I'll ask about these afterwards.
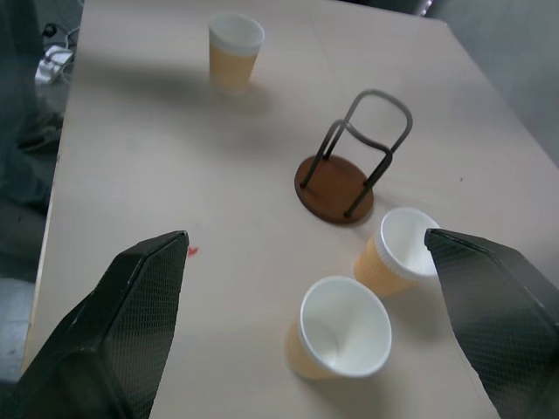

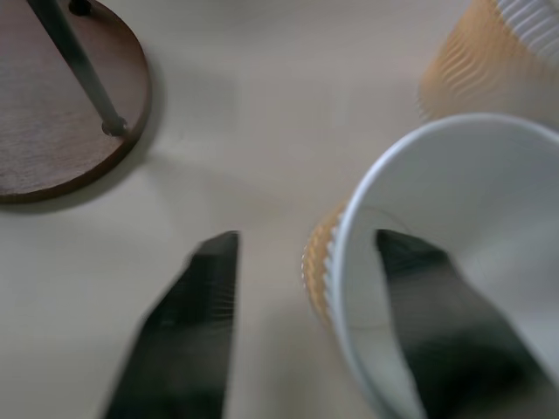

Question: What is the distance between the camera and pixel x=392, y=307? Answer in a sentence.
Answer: The picture puts pixel x=392, y=307 at a depth of 8.1 centimetres.

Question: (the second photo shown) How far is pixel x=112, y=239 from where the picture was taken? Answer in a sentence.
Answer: The depth of pixel x=112, y=239 is 15.1 centimetres.

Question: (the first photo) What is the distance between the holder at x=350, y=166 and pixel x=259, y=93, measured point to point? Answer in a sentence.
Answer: Measured in 3D, the distance from the holder at x=350, y=166 to pixel x=259, y=93 is 17.3 centimetres.

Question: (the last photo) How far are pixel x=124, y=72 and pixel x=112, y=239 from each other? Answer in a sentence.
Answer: Measured point to point, pixel x=124, y=72 and pixel x=112, y=239 are 8.0 centimetres apart.

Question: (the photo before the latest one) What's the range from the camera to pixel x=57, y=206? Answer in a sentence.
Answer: Pixel x=57, y=206 is at a depth of 34.0 centimetres.

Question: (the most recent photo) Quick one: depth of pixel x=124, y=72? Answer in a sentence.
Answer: Pixel x=124, y=72 is at a depth of 16.5 centimetres.

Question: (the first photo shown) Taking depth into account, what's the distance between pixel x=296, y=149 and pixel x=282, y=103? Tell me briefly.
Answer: Straight-line distance, pixel x=296, y=149 to pixel x=282, y=103: 9.0 centimetres.

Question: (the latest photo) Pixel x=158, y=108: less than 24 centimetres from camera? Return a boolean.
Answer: True

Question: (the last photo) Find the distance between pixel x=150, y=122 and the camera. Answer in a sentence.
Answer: Pixel x=150, y=122 appears at a camera distance of 17.0 centimetres.

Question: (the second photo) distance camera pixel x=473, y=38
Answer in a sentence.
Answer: In camera coordinates, pixel x=473, y=38 has a depth of 15.0 centimetres.

